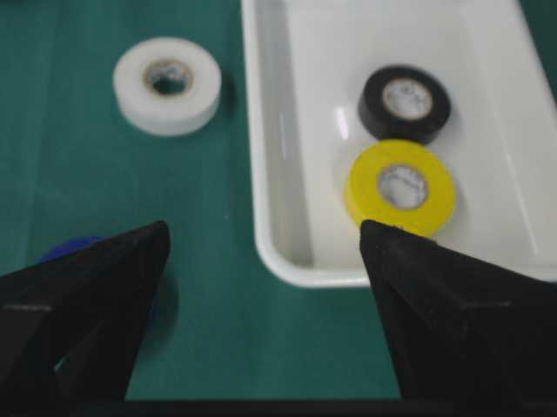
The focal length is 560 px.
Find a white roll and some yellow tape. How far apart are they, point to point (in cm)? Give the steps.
White roll: pixel (167, 77), depth ≈ 42.9 cm
Yellow tape: pixel (378, 164), depth ≈ 39.2 cm
Gap in the image plane ≈ 16.8 cm
Depth gap = 42.9 − 39.2 = 3.7 cm
Straight-line distance = √(gap in the image plane² + depth gap²) = √(16.8² + 3.7²) = 17.2 cm
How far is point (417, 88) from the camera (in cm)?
43.0
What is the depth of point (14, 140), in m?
0.39
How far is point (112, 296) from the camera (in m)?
0.11
